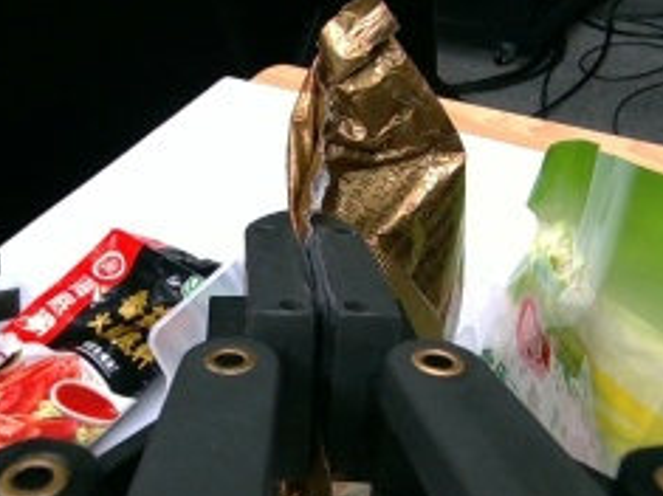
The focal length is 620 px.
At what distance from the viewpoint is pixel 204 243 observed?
0.490m

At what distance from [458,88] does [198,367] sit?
5.734 feet

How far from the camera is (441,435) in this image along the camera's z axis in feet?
0.202

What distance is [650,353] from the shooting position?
145mm

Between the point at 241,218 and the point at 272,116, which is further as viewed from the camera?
the point at 272,116

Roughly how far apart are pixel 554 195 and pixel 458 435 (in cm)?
20.1

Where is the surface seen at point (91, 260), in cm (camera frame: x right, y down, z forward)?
(-18.8, 1.0, 46.0)

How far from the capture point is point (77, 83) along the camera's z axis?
110.4cm

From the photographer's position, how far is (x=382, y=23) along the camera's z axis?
0.368 ft

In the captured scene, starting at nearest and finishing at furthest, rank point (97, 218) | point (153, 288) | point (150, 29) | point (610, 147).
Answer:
point (153, 288) < point (610, 147) < point (97, 218) < point (150, 29)

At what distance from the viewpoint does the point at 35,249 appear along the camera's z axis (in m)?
0.544

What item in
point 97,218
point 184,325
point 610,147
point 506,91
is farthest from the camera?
point 506,91

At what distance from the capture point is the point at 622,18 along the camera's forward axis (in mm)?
1767

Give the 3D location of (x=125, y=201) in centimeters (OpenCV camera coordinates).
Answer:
(-19.5, -4.4, 56.0)

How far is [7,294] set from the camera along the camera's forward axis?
434 mm

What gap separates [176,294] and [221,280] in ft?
0.326

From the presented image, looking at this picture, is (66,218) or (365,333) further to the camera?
(66,218)

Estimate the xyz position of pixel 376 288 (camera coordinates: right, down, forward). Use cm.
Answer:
(0.6, 0.6, 8.5)

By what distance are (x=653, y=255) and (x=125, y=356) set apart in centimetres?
32.3

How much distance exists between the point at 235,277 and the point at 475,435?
290mm

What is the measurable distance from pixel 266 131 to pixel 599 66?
1.325m

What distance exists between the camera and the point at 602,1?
6.059 feet
